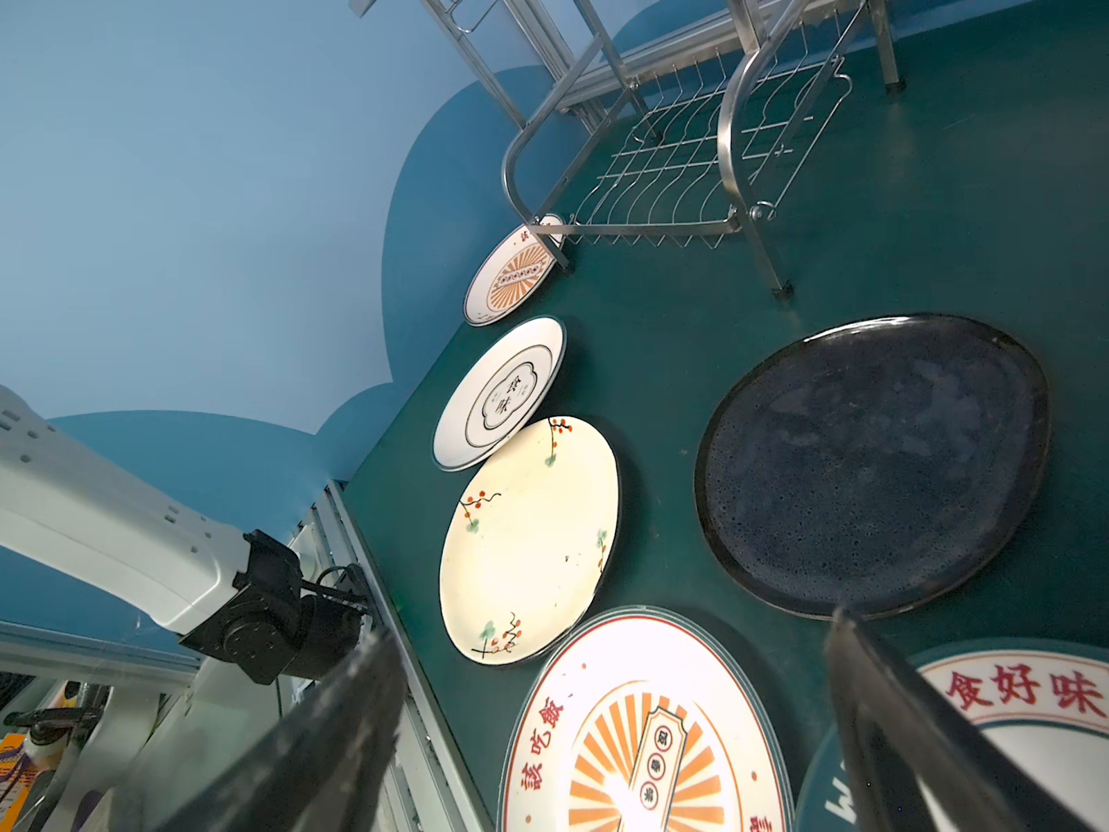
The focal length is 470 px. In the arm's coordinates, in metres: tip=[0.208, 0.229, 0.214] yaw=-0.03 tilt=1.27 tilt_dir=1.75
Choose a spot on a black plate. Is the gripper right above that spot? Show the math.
Black plate: pixel (873, 455)
Spot straight below the gripper: (826, 748)
Offset right in the picture ≈ 0.064 m
Offset up in the picture ≈ 0.126 m
Picture right, in the arm's axes = (cos(yaw), sin(yaw)) = (cos(-0.03), sin(-0.03)) = (1.000, -0.030)
Picture up, in the arm's axes = (-sin(yaw), cos(yaw)) = (0.030, 1.000)
Move = offset right × picture right + offset up × picture up = 0.064 × (1.000, -0.030) + 0.126 × (0.030, 1.000) = (0.068, 0.124) m
New position = tip + move = (0.208, 0.229) + (0.068, 0.124) = (0.276, 0.353) m
Distance to move = √(0.068² + 0.124²) = 0.141 m
Lined up (within 0.02 m)? 0.141 ≥ 0.02, so no
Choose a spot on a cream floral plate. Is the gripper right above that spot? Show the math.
Cream floral plate: pixel (527, 550)
Spot straight below the gripper: (826, 748)
Offset right in the picture ≈ -0.207 m
Offset up in the picture ≈ 0.143 m
Picture right, in the arm's axes = (cos(yaw), sin(yaw)) = (cos(-0.03), sin(-0.03)) = (1.000, -0.030)
Picture up, in the arm's axes = (-sin(yaw), cos(yaw)) = (0.030, 1.000)
Move = offset right × picture right + offset up × picture up = -0.207 × (1.000, -0.030) + 0.143 × (0.030, 1.000) = (-0.203, 0.149) m
New position = tip + move = (0.208, 0.229) + (-0.203, 0.149) = (0.005, 0.378) m
Distance to move = √((-0.203)² + 0.149²) = 0.252 m
Lined up (within 0.02 m)? 0.252 ≥ 0.02, so no
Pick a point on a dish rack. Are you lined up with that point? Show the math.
Dish rack: pixel (726, 125)
Spot straight below the gripper: (826, 748)
Offset right in the picture ≈ 0.060 m, after correcting for the viewing angle (in raw pixels, the point is left of the landing spot)
Offset up in the picture ≈ 0.296 m
Picture right, in the arm's axes = (cos(yaw), sin(yaw)) = (cos(-0.03), sin(-0.03)) = (1.000, -0.030)
Picture up, in the arm's axes = (-sin(yaw), cos(yaw)) = (0.030, 1.000)
Move = offset right × picture right + offset up × picture up = 0.060 × (1.000, -0.030) + 0.296 × (0.030, 1.000) = (0.069, 0.294) m
New position = tip + move = (0.208, 0.229) + (0.069, 0.294) = (0.277, 0.523) m
Distance to move = √(0.069² + 0.294²) = 0.302 m
Lined up (within 0.02 m)? 0.302 ≥ 0.02, so no
